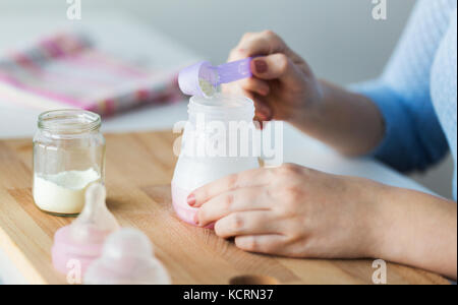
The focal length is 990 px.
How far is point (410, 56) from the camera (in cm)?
113.7
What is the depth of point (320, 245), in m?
0.783
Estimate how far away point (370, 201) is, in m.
0.788
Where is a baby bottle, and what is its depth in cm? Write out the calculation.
Pixel: (213, 146)
Edges: (177, 215), (240, 97)
Apparent size = √((240 - 177)² + (215 - 97)²) = 134 px
Actual size ≈ 11.0 cm
Depth = focal length · actual size / apparent size = 990 · 11.0 / 134 = 81.3 cm
